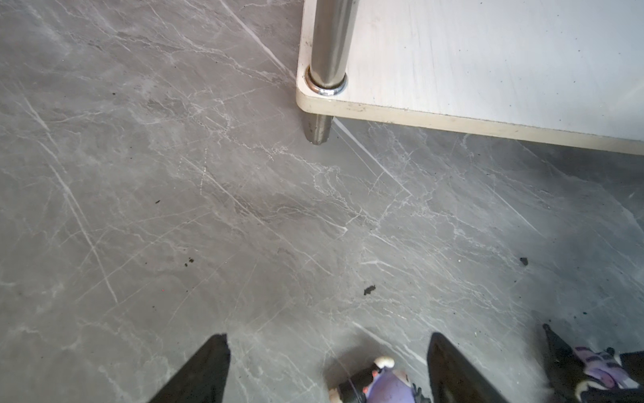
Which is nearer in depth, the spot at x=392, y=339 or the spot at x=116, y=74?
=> That's the spot at x=392, y=339.
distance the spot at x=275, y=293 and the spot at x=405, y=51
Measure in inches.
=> I get 8.0 inches.
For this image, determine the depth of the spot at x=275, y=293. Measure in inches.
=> The camera is 7.9 inches from the spot at x=275, y=293.
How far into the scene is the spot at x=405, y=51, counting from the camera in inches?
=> The camera is 8.3 inches from the spot at x=405, y=51.
